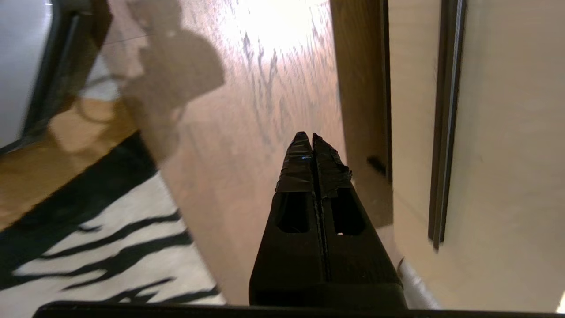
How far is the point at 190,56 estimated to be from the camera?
49.2 centimetres

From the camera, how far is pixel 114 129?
1.694 feet

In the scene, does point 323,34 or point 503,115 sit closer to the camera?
point 503,115

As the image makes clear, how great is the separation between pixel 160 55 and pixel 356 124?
0.398 m

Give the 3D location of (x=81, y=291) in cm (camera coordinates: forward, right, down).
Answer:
(63.8, -45.6, 29.0)

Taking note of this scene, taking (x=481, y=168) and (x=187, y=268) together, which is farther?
(x=187, y=268)

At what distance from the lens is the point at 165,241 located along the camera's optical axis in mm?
638

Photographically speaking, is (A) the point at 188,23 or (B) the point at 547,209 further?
(A) the point at 188,23

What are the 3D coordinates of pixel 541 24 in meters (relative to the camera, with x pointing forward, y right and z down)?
(0.216, 0.193, -0.104)

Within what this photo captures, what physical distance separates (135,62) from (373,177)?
0.542 metres

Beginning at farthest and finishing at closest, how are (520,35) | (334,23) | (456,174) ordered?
(334,23) > (456,174) > (520,35)

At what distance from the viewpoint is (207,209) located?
0.627m

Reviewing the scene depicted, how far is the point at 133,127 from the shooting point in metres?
0.522

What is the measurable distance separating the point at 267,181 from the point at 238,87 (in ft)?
0.693

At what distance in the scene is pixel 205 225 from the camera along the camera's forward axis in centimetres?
64.3

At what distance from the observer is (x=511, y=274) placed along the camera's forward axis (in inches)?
12.11

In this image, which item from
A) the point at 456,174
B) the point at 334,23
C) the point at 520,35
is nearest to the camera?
the point at 520,35

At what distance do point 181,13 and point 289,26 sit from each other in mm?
179

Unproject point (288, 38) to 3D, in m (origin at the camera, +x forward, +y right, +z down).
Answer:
(0.508, 0.007, -0.218)

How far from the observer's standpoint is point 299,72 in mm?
537

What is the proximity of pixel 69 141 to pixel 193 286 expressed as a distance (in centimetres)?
43.2

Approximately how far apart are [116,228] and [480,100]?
0.662 m

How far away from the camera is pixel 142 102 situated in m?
0.507
